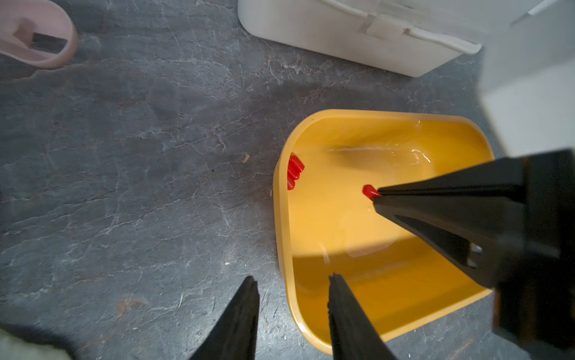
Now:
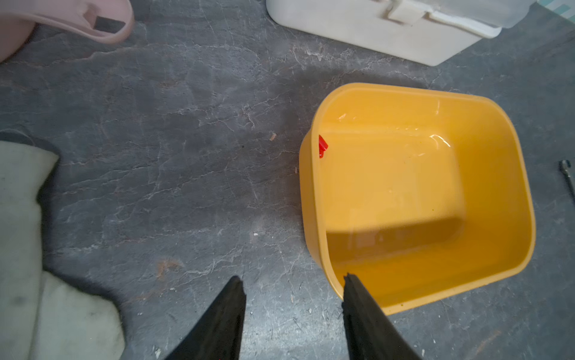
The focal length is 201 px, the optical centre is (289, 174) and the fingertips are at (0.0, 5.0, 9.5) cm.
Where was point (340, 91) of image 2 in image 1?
[314, 118]
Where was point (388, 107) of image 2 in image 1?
[366, 129]
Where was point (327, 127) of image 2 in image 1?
[303, 147]
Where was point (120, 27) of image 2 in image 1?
[63, 45]
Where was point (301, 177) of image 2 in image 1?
[274, 201]
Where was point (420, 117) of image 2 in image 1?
[400, 136]
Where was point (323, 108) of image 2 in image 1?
[297, 133]
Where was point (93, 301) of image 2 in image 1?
[42, 352]
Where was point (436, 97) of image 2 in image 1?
[416, 119]
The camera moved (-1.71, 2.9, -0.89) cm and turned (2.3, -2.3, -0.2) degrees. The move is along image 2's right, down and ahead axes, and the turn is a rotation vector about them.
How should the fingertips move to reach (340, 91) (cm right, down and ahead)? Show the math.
Match in image 1: (314, 118)
Lens distortion: small
With the camera's turn undone = (314, 118) rotated by (-2.3, 2.3, 0.2) degrees = (322, 126)
Disparity in y = 126 - 91 = 35 px
Pixels from centre = 126 - 174 = -48 px
Depth = (focal length · move down - pixels from centre · move ahead) / disparity = (201 · 2.9 - (-48) · (-0.89)) / 35 = (582.9 - 42.72) / 35 = 540.18 / 35 = 15.4 cm
Right of the camera ≈ 3.9 cm
Down from the camera ≈ -6.0 cm
Offset = (right, down, depth) - fingertips = (3.9, -6.0, 15.4) - (0.0, 5.0, 9.5) = (3.9, -11.0, 5.9) cm
Would closing now pinch that exact spot? no
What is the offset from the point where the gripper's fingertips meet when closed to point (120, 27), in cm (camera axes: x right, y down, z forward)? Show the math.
Match in image 1: (63, 45)
Lens distortion: small
With the camera's turn undone = (63, 45) rotated by (-2.3, 2.3, 0.2) degrees = (86, 60)
Disparity in x = 86 - 120 = -34 px
Pixels from centre = 86 - 289 = -203 px
Depth = (focal length · move right - pixels from centre · move ahead) / disparity = (201 · (-1.71) - (-203) · (-0.89)) / (-34) = (-343.71 - 180.67) / (-34) = -524.38 / (-34) = 15.4 cm
Right of the camera ≈ -13.0 cm
Down from the camera ≈ -10.6 cm
Offset = (right, down, depth) - fingertips = (-13.0, -10.6, 15.4) - (0.0, 5.0, 9.5) = (-13.0, -15.6, 5.9) cm
Would closing now pinch that exact spot? no
